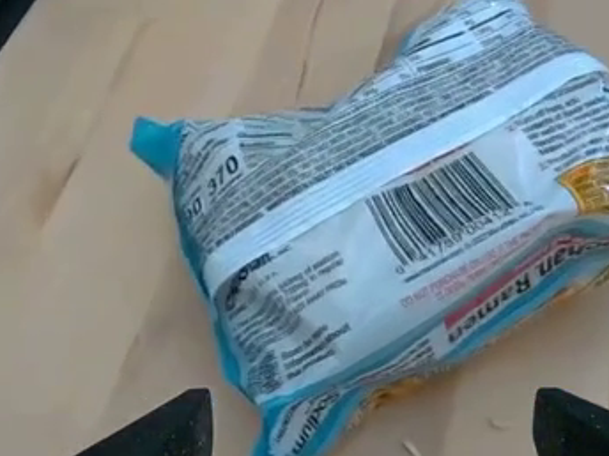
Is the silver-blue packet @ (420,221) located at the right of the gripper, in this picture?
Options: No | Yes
Yes
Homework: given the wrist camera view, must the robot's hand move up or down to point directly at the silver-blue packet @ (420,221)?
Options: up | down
up
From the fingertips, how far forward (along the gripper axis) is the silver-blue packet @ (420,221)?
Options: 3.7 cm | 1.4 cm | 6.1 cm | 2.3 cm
3.7 cm
